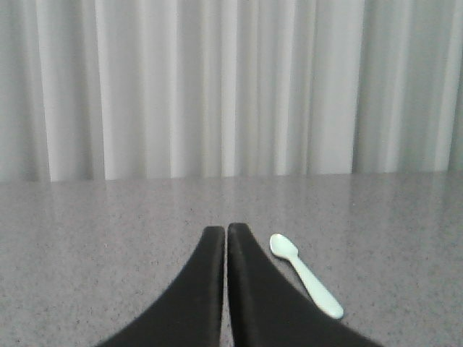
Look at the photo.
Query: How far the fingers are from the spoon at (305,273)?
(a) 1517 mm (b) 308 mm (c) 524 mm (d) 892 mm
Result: (b) 308 mm
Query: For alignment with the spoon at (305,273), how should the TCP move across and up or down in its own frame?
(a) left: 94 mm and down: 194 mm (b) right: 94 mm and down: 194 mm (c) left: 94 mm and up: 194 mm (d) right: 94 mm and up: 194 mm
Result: (b) right: 94 mm and down: 194 mm
